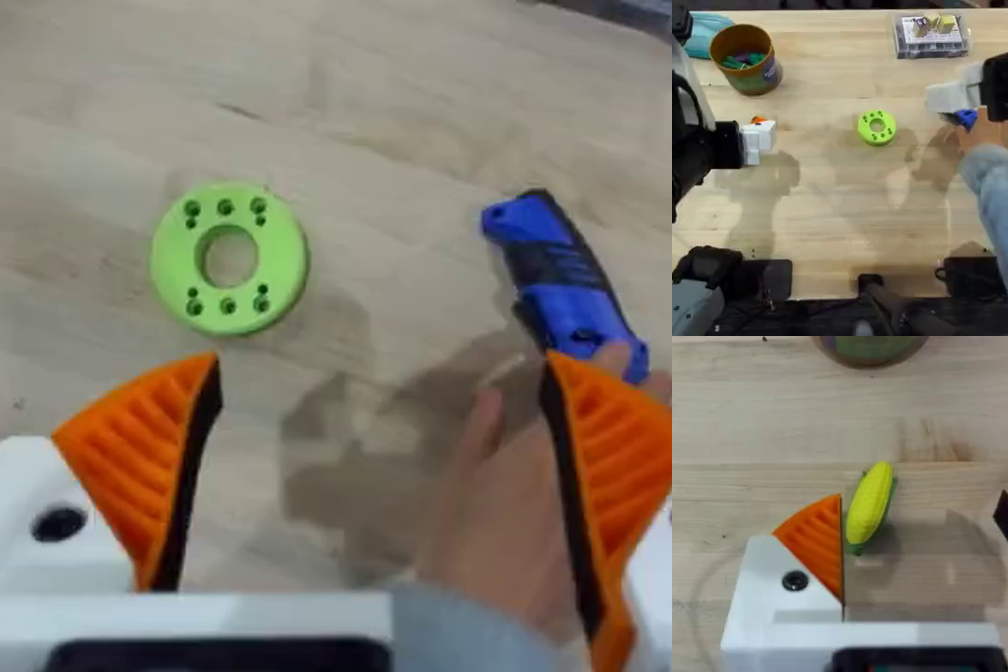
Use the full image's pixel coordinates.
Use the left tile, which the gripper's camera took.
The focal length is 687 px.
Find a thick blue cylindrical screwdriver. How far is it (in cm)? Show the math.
Position in the image: (558, 299)
Endpoints: (520, 318), (603, 273)
Size in pixels = √((603 − 520)² + (318 − 273)²) = 94 px
Physical size ≈ 4.8 cm
Depth = focal length × physical size / size in pixels = 687 × 4.8 / 94 = 35.1 cm
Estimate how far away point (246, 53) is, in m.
0.389
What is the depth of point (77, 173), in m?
0.390
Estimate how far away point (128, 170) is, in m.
0.391
